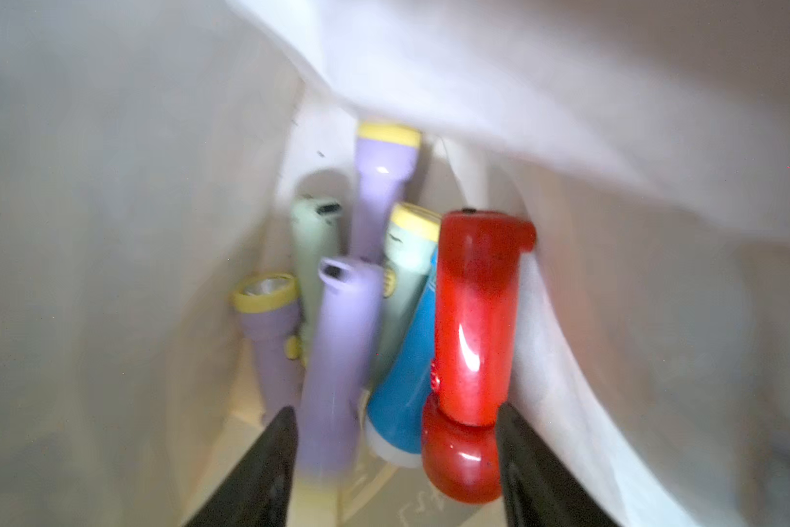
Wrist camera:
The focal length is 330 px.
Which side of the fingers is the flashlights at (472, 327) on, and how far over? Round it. right by 3 cm
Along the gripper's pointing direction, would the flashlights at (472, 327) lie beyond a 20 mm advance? yes
